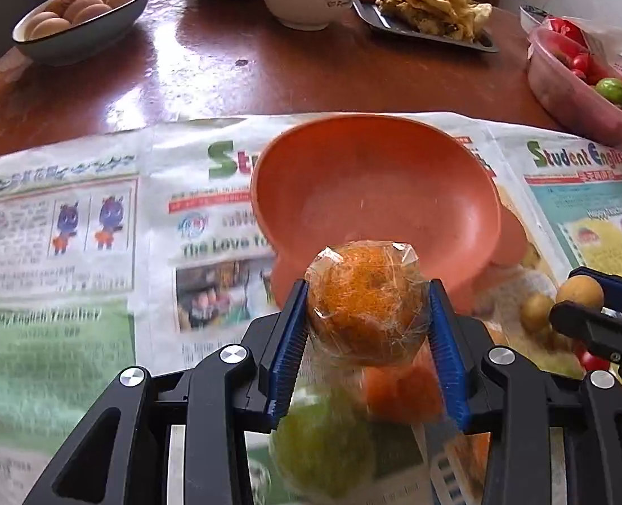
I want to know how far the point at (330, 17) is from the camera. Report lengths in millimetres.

Estimated at 316 mm.

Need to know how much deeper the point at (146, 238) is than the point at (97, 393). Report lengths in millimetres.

About 47 mm further away.

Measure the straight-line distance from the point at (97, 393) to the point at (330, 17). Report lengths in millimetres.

392 mm or so.

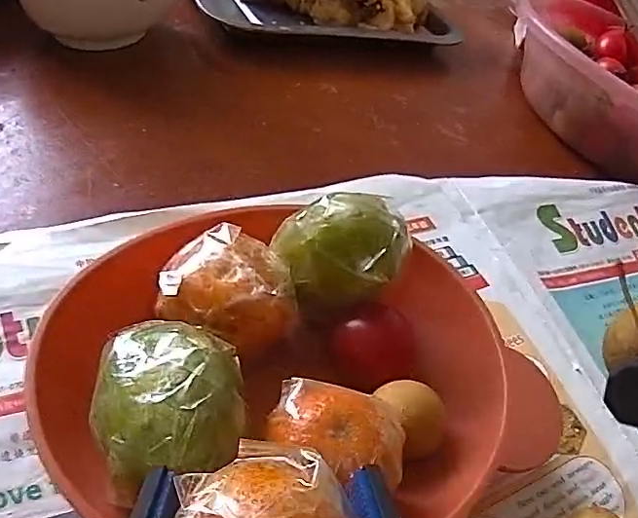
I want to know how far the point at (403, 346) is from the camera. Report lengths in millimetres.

Estimated at 196 mm.

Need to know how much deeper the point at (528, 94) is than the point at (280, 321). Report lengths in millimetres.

About 225 mm further away.

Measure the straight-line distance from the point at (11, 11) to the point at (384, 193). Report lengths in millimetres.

308 mm or so.

